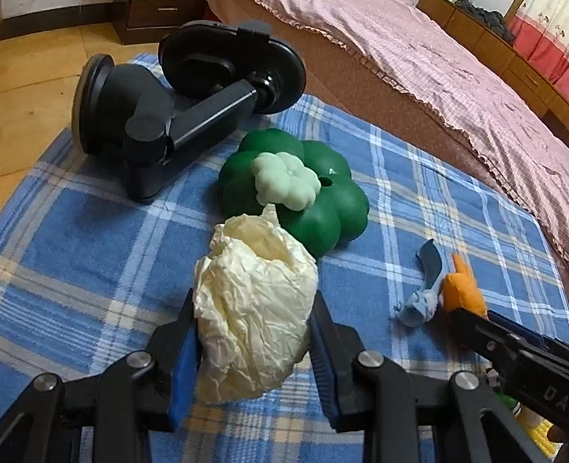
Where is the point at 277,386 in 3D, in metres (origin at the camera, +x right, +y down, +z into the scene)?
(-0.002, 0.050, 0.098)

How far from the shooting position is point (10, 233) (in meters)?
0.125

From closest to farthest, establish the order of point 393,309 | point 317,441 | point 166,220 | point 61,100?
point 317,441 → point 166,220 → point 393,309 → point 61,100

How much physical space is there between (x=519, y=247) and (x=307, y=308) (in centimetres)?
33.5

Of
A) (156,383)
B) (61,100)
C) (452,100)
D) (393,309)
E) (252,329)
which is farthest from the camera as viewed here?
(61,100)

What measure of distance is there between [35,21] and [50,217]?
178.8 centimetres

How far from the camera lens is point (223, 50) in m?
0.198

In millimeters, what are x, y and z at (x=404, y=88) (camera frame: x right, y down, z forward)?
(334, -381, 780)

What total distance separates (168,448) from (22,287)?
0.099 m

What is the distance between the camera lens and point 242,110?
7.30 inches

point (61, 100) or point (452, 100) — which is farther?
point (61, 100)

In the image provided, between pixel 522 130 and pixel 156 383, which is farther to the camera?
pixel 522 130

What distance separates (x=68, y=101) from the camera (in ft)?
2.999

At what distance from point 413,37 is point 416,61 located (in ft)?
1.721

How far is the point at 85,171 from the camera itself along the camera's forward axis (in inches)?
6.47

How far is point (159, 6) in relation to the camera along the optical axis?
3.776 ft

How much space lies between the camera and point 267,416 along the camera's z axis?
0.424 feet

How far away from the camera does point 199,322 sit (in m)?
0.093

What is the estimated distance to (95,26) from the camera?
1261mm

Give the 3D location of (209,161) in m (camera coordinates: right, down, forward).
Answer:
(-0.049, -0.046, 0.205)

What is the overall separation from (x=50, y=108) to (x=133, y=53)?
528mm

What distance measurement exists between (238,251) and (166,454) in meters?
0.092

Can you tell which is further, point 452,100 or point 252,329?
point 452,100
